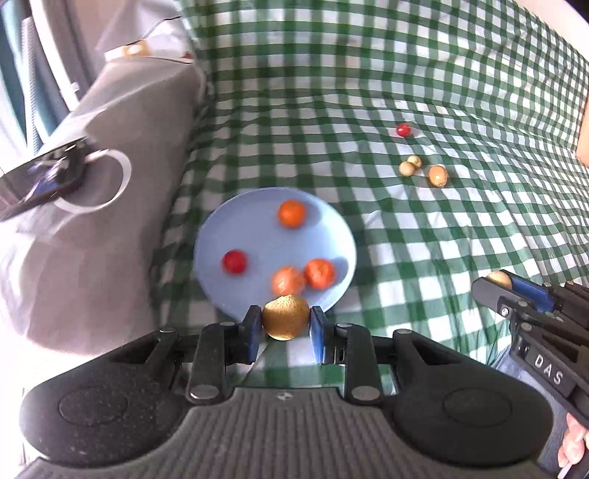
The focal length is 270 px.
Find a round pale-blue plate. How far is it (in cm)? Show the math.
Pixel: (244, 223)
Edge pixels: (194, 261), (354, 242)
Apparent span = √((354 - 194)² + (261 - 242)²) = 161 px
Real span ≈ 20.0 cm
Distance from the camera = focal length × real span / apparent span = 270 × 20.0 / 161 = 33.5 cm
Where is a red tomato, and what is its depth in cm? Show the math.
Pixel: (234, 260)
Edge pixels: (222, 261), (247, 261)
Apparent span = 247 - 222 = 25 px
Real span ≈ 3.0 cm
Distance from the camera = focal length × real span / apparent span = 270 × 3.0 / 25 = 32.4 cm
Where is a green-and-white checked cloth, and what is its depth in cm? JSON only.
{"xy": [316, 83], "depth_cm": 56.3}
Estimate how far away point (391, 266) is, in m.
0.349
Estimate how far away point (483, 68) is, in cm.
48.8
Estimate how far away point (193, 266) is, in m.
0.332
